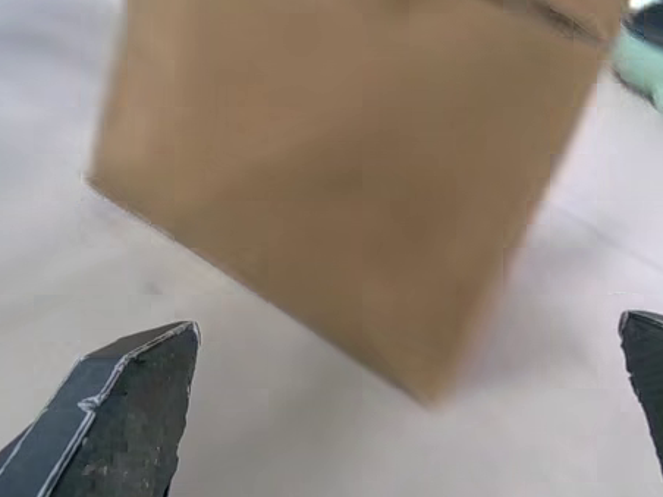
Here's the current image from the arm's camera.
The depth at pixel x=448, y=279 is 0.199 meters.
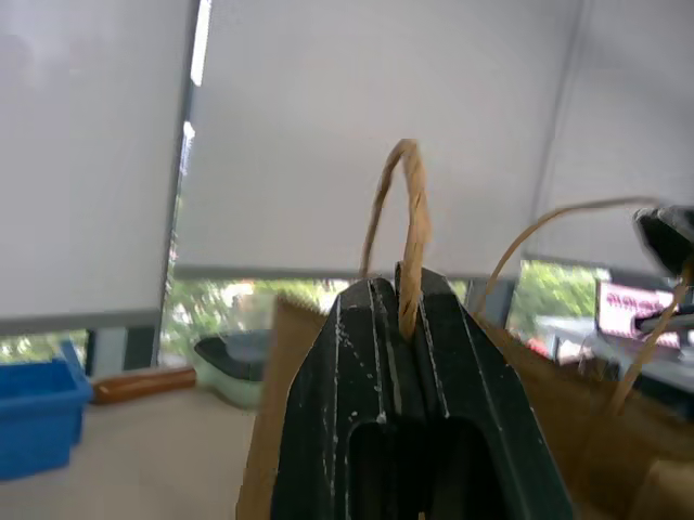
The depth at pixel x=116, y=276 is 0.712 meters.
